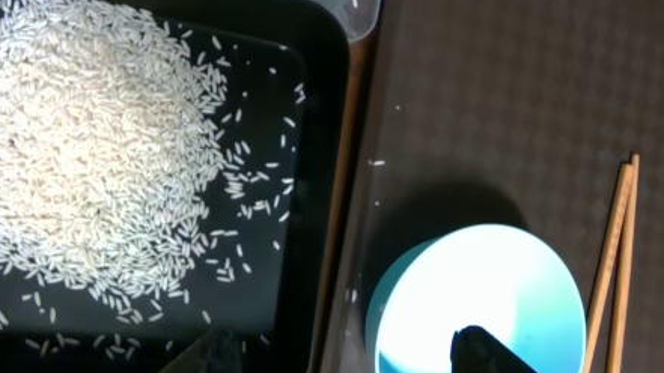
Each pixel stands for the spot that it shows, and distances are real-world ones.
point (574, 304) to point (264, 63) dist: 20.7 cm
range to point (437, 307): 28.0 cm
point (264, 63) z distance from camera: 25.7 cm
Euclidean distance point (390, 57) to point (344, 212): 9.2 cm
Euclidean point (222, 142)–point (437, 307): 15.1 cm
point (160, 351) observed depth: 24.0 cm
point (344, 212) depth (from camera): 26.9 cm
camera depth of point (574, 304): 25.6 cm
